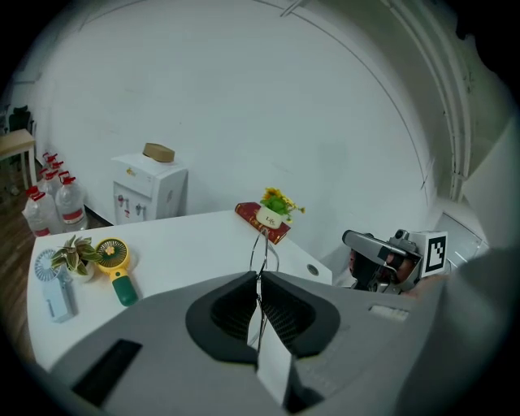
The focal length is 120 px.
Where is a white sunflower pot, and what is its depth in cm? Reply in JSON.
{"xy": [266, 217], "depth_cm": 56.4}
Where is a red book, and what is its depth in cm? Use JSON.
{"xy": [248, 210], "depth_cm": 63.9}
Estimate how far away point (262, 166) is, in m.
0.73
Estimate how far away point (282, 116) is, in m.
0.62
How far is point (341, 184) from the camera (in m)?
0.83
